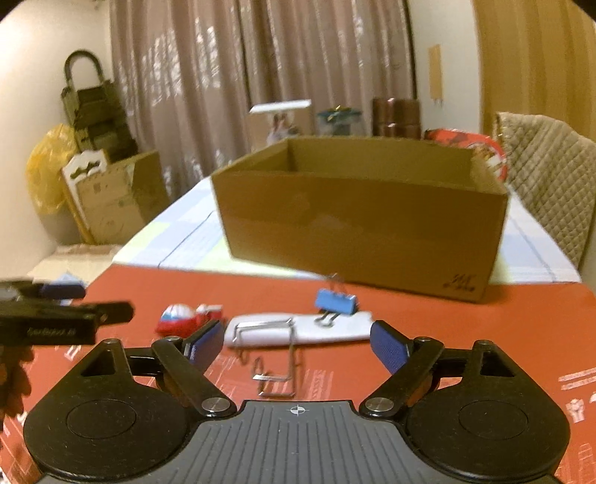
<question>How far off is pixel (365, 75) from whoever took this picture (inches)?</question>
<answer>45.9 in</answer>
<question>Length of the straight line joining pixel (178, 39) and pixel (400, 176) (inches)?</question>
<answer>65.3 in</answer>
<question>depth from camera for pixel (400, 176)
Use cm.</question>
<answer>43.0 cm</answer>
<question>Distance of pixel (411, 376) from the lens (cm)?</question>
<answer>6.7 cm</answer>
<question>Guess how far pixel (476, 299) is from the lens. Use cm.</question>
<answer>26.4 cm</answer>
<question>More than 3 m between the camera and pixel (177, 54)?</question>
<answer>no</answer>
